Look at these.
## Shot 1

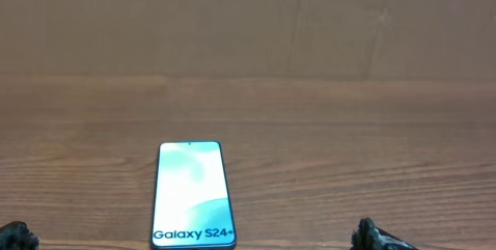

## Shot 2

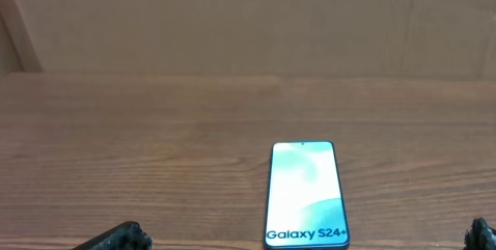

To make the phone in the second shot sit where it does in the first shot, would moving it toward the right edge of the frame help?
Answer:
No
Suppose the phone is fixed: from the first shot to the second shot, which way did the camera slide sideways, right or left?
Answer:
Left
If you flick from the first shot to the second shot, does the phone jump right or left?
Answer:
Right
